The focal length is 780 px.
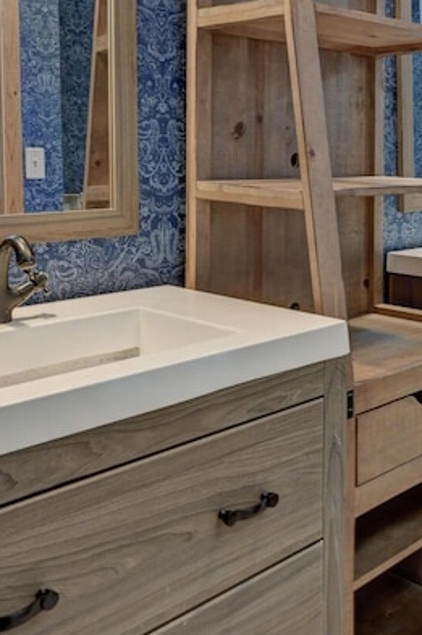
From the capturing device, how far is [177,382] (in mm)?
1014

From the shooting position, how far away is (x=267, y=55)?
5.35ft

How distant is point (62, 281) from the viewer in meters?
1.45

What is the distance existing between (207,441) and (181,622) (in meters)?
0.22

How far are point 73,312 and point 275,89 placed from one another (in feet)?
2.19

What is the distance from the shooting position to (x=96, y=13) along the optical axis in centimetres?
140

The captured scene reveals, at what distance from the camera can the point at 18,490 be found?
0.92 meters

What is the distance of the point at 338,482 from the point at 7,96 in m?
0.84

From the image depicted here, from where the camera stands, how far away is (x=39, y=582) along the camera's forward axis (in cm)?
96

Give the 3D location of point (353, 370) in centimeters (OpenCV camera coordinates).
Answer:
(26, 9, 144)

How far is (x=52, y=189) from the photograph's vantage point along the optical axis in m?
1.41

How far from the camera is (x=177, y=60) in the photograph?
1520 millimetres

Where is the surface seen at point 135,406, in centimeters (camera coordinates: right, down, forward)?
(-8, 10, 98)

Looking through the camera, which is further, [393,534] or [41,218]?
[393,534]

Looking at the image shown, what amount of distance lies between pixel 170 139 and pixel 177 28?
22 centimetres

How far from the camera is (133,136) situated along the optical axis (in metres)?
1.48

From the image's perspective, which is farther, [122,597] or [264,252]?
[264,252]

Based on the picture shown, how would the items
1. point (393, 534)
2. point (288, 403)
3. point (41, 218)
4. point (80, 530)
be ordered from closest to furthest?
1. point (80, 530)
2. point (288, 403)
3. point (41, 218)
4. point (393, 534)

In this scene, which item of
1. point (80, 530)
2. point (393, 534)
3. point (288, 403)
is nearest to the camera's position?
point (80, 530)

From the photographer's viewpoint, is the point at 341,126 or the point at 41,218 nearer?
the point at 41,218

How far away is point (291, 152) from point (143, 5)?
0.47m

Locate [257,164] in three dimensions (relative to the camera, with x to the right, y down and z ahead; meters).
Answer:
(0.10, -0.33, 1.67)

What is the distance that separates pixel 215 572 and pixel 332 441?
0.85 feet
